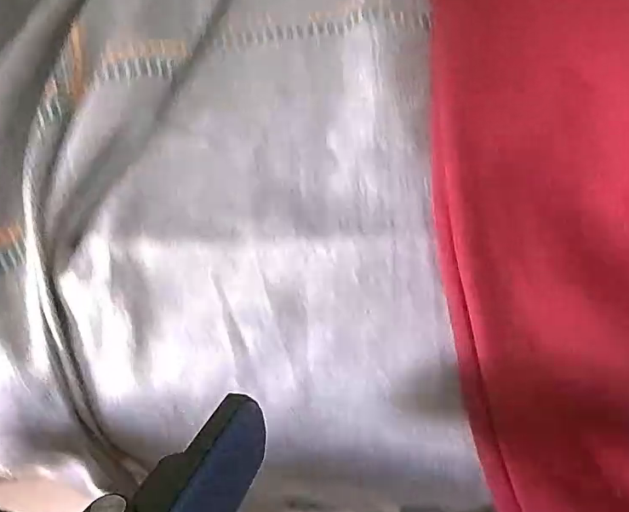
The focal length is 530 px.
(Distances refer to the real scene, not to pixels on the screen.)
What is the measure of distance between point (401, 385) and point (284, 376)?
0.035m

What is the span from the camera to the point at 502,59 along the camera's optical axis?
185 mm

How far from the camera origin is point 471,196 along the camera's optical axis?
0.536 feet

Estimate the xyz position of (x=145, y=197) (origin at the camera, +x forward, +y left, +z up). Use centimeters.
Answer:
(16.2, 5.5, 1.8)

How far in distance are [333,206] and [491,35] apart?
0.328ft

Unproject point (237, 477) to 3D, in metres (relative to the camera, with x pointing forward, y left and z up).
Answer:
(0.100, 0.018, -0.044)

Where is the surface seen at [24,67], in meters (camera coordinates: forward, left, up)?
(0.168, 0.114, 0.067)

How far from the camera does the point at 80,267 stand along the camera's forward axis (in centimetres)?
15.4

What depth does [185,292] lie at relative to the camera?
156mm

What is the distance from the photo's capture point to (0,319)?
150 millimetres

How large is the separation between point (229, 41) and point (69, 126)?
0.226 feet

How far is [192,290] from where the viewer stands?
157 millimetres

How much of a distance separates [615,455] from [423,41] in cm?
16.9

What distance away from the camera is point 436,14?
0.202m

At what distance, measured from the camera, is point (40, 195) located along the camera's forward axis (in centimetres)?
15.7

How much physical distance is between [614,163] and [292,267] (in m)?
0.116

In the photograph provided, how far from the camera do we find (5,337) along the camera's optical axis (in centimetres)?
15.1

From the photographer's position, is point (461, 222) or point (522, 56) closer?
point (461, 222)

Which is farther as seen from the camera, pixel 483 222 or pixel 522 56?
pixel 522 56

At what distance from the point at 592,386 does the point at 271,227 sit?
11.0 cm

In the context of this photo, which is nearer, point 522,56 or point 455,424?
point 455,424
